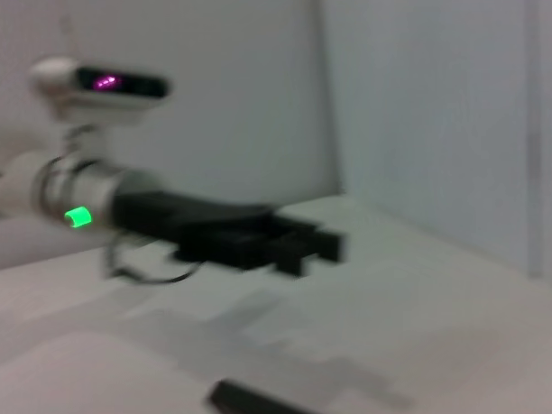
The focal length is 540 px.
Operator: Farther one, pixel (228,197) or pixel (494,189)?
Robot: pixel (228,197)
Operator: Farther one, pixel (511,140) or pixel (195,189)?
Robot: pixel (195,189)
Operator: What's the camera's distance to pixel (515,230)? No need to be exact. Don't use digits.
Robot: seventy-eight centimetres
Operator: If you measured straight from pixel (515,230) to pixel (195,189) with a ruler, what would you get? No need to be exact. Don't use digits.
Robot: fifty-seven centimetres
